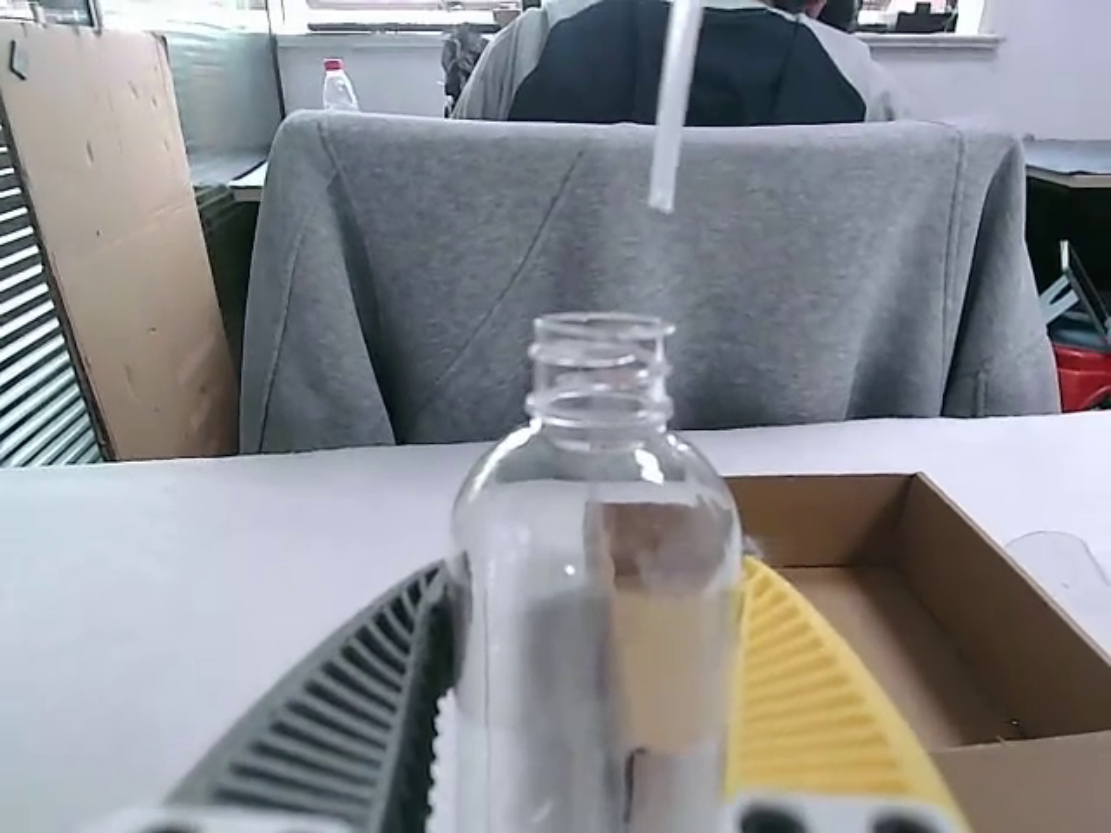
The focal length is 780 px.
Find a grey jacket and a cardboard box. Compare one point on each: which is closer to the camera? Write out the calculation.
Grey jacket: pixel (608, 280), depth ≈ 49.3 cm
Cardboard box: pixel (946, 563), depth ≈ 33.4 cm
Depths: 33.4 < 49.3
Answer: cardboard box
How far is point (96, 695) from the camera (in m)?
0.30
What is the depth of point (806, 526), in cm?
37.0
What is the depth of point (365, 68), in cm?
200.3
